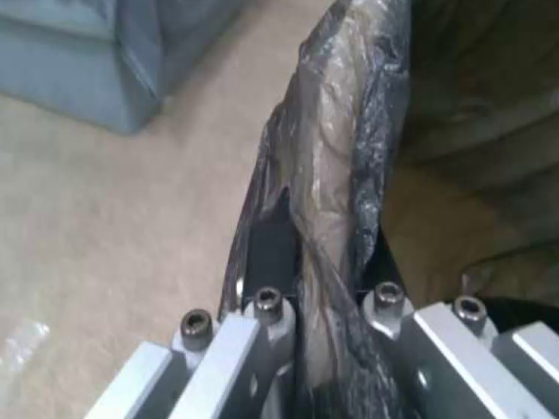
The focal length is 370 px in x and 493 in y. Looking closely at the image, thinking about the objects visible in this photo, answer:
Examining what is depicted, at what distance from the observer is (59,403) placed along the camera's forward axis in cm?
52.2

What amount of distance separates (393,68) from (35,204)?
781 millimetres

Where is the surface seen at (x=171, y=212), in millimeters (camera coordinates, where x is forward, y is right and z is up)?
(714, -208, -5)

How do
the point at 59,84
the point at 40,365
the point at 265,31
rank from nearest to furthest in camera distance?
1. the point at 40,365
2. the point at 59,84
3. the point at 265,31

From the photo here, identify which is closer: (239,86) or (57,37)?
(57,37)

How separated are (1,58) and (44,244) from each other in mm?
401

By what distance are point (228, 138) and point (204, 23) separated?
0.253m

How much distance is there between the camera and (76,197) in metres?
0.730

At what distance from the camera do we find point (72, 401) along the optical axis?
1.720ft

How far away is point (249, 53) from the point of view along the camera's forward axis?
1.027 meters

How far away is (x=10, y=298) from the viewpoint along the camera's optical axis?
1.996 ft

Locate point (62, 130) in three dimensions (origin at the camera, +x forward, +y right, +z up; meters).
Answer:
(0.845, -0.499, 0.135)

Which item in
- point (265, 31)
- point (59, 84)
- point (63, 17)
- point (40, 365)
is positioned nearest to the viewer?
point (40, 365)

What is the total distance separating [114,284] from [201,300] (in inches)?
5.96

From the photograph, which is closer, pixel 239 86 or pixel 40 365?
pixel 40 365

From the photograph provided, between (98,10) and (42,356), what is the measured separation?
442mm

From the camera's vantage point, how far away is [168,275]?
63.9cm

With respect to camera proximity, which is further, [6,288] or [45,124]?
[45,124]

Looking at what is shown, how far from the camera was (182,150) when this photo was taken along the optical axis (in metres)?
0.812

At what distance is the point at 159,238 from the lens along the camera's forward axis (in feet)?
2.230

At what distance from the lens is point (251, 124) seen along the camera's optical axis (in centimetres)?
85.4

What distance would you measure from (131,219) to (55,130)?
0.314 m

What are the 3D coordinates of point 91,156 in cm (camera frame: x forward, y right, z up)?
(79.9, -40.7, 8.5)
